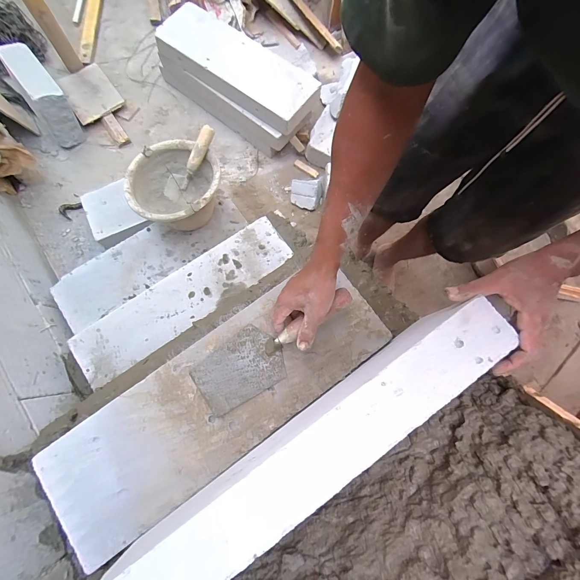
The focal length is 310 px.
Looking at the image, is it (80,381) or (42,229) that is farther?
(42,229)

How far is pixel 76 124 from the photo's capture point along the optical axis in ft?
4.255

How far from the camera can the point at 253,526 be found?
350mm

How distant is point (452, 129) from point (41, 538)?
3.182 ft

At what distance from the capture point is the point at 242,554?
342 millimetres

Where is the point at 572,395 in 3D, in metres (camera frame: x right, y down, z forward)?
(1.033, 0.386, 1.144)

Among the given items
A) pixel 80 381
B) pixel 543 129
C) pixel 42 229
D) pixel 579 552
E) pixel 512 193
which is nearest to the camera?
pixel 579 552

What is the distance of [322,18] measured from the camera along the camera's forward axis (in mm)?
1430

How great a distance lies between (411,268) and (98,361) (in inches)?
41.92

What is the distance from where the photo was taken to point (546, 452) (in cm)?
41.9

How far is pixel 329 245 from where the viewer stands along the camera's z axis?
440 mm

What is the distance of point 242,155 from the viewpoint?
4.326ft

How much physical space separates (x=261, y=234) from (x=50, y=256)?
2.962 ft

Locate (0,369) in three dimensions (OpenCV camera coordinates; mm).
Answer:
(-628, 172, 679)

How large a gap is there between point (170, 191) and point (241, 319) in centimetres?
60.3

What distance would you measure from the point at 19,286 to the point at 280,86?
1.072 metres

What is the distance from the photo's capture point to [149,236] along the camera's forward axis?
101.4 centimetres

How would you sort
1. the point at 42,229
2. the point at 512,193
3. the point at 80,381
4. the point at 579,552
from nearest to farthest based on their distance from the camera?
the point at 579,552 < the point at 512,193 < the point at 80,381 < the point at 42,229

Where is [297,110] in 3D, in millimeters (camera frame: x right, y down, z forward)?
(26, -634, 1106)

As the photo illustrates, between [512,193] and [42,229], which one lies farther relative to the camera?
[42,229]

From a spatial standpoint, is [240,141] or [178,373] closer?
[178,373]

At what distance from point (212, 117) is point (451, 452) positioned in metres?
1.473

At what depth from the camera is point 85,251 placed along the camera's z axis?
1.215 m
